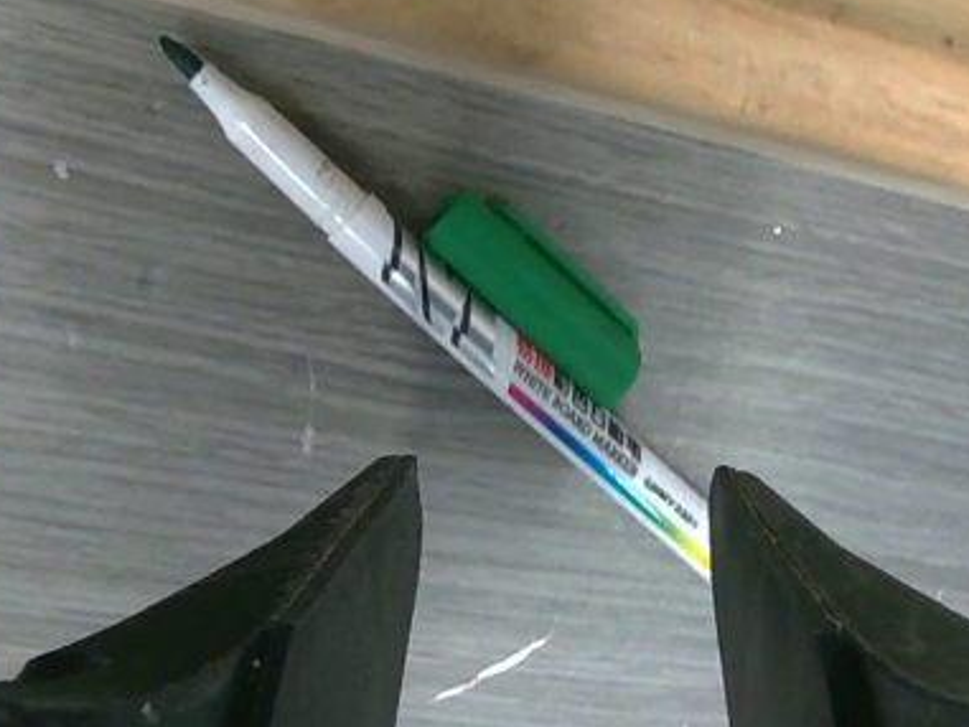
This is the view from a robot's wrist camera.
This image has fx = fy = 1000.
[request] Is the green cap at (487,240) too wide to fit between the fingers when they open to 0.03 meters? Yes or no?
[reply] no
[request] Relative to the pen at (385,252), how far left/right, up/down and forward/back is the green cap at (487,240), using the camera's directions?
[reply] 0.015 meters to the right, 0.002 meters up and 0.003 meters forward
